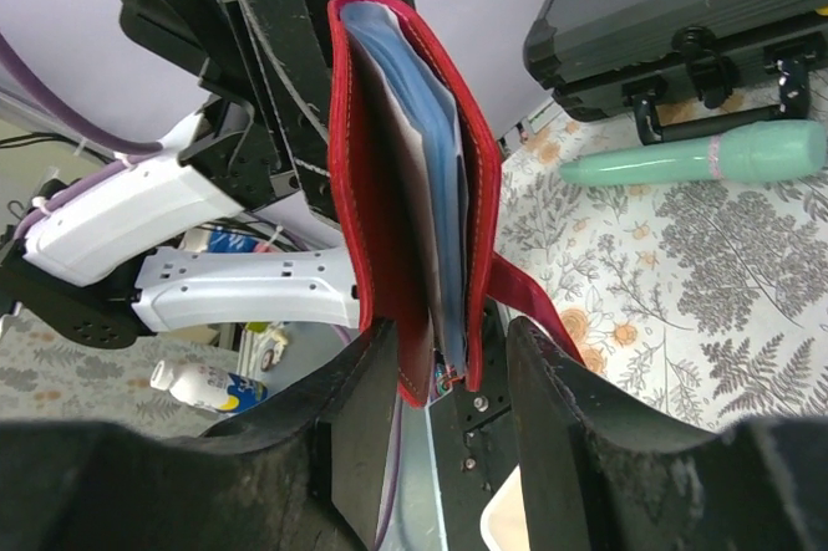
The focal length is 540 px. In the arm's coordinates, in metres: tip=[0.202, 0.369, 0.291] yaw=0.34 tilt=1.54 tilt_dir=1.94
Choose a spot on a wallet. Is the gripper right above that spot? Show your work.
Wallet: at (374, 184)
Spot straight below the gripper: (451, 324)
Gap right in the image ≈ 0.017 m, ignoring height (the point only appears left of the landing spot because of the viewpoint)
Gap up in the image ≈ 0.012 m
Image right, in the arm's axes = (cos(yaw), sin(yaw)) = (cos(0.34), sin(0.34)) = (0.943, 0.333)
Image up, in the arm's axes = (-sin(yaw), cos(yaw)) = (-0.333, 0.943)
Move = gap right × image right + gap up × image up = 0.017 × (0.943, 0.333) + 0.012 × (-0.333, 0.943) = (0.012, 0.017) m
Target = tip + move = (0.202, 0.369) + (0.012, 0.017) = (0.214, 0.386) m
Length of the move = √(0.012² + 0.017²) = 0.021 m
Lined up (within 0.02 m)? 0.021 ≥ 0.02, so no
